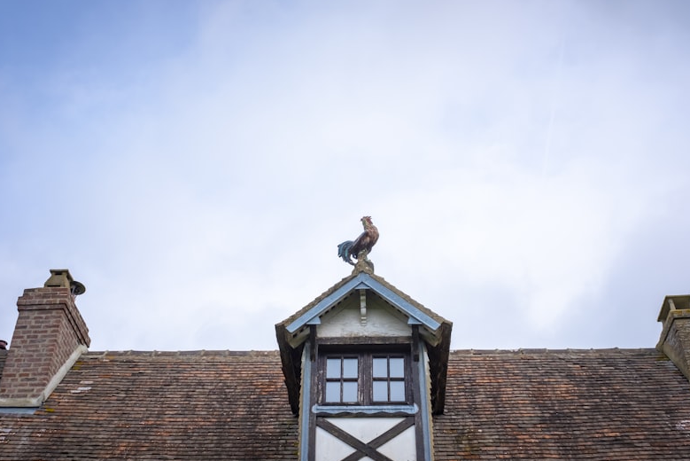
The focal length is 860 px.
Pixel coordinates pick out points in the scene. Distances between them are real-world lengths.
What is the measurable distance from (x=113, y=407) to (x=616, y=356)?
27.9ft

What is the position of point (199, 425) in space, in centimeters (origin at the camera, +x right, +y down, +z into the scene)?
(-216, 290, 1275)

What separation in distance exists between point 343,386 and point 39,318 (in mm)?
6152

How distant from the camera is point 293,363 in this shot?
11.8 m

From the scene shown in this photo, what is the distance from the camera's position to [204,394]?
45.1 ft

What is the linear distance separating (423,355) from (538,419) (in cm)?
250

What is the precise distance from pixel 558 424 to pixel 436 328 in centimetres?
279

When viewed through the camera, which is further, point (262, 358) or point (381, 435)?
point (262, 358)

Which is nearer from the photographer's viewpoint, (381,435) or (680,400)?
(381,435)

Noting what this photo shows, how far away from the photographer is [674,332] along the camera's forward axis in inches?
575

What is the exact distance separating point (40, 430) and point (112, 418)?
1.04 m

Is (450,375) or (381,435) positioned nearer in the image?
(381,435)

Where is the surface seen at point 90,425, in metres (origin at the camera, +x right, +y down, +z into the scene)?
(-3.79, 2.90, 12.77)

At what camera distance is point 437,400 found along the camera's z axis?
41.0 feet

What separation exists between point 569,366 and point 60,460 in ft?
27.1

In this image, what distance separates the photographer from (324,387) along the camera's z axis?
11205 mm

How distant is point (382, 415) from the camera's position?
1087cm

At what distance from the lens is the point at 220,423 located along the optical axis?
12814 mm

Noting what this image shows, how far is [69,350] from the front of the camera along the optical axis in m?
14.8

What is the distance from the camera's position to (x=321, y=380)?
1125cm

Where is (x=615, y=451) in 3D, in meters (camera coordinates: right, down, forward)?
(3.72, 3.05, 11.77)
